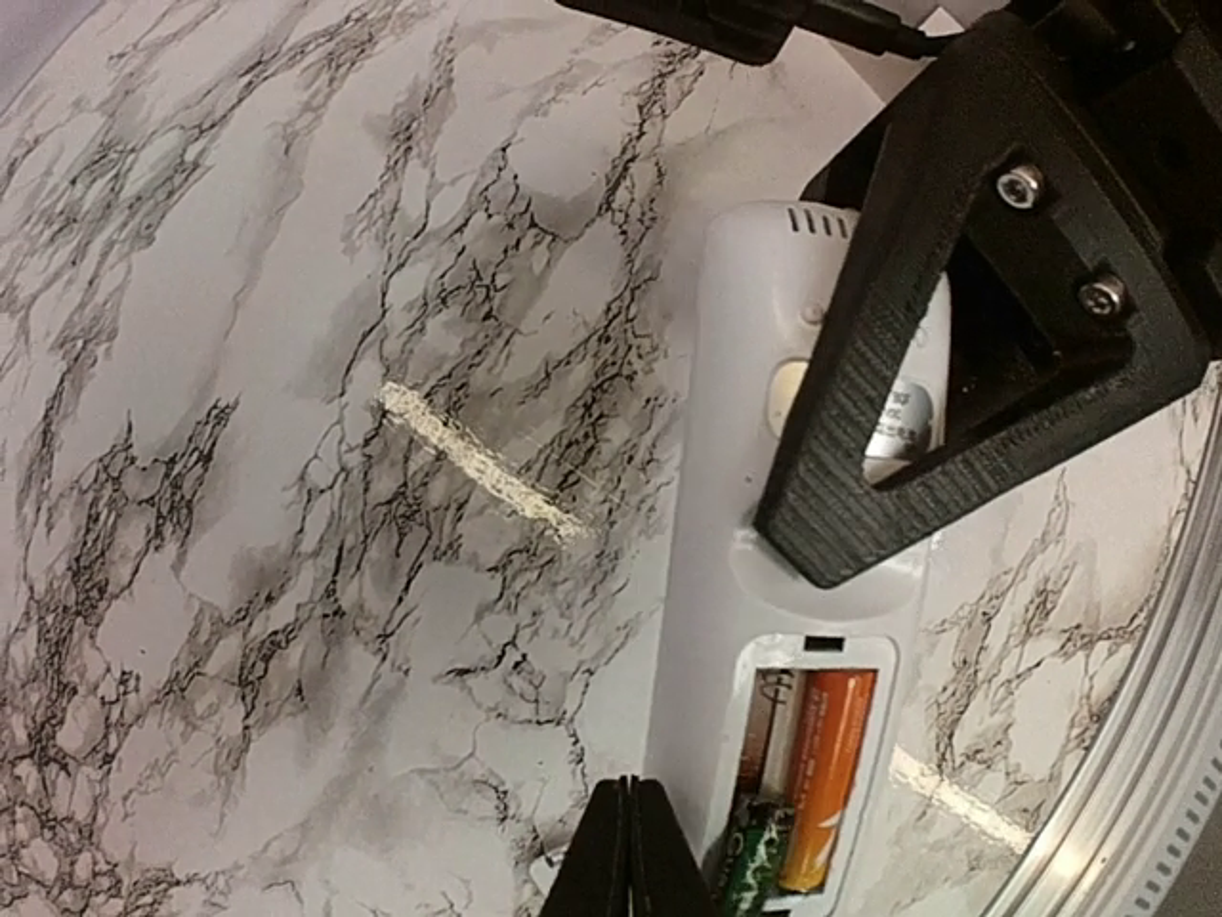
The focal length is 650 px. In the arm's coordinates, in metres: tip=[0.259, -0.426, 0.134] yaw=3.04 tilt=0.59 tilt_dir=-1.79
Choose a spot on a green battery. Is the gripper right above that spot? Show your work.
Green battery: pixel (760, 822)
Where the gripper would land: (605, 685)
Gap right in the picture ≈ 0.022 m
Gap up in the picture ≈ -0.005 m
Picture right, in the arm's axes = (cos(yaw), sin(yaw)) = (cos(3.04), sin(3.04)) = (-0.995, 0.101)
Picture up, in the arm's axes = (-sin(yaw), cos(yaw)) = (-0.101, -0.995)
Move = gap right · picture right + gap up · picture up = 0.022 · (-0.995, 0.101) + (-0.005) · (-0.101, -0.995) = (-0.021, 0.007) m
New position = tip + move = (0.259, -0.426) + (-0.021, 0.007) = (0.238, -0.419) m
Distance to move = √((-0.021)² + 0.007²) = 0.022 m
Lined up (within 0.02 m)? 0.022 ≥ 0.02, so no
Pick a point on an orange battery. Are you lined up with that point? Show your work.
Orange battery: pixel (821, 774)
Where the gripper would land: (605, 685)
Gap right in the picture ≈ 0.032 m
Gap up in the picture ≈ 0.003 m
Picture right, in the arm's axes = (cos(yaw), sin(yaw)) = (cos(3.04), sin(3.04)) = (-0.995, 0.101)
Picture up, in the arm's axes = (-sin(yaw), cos(yaw)) = (-0.101, -0.995)
Move = gap right · picture right + gap up · picture up = 0.032 · (-0.995, 0.101) + 0.003 · (-0.101, -0.995) = (-0.032, 0.000) m
New position = tip + move = (0.259, -0.426) + (-0.032, 0.000) = (0.227, -0.426) m
Distance to move = √((-0.032)² + 0.000²) = 0.032 m
Lined up (within 0.02 m)? 0.032 ≥ 0.02, so no
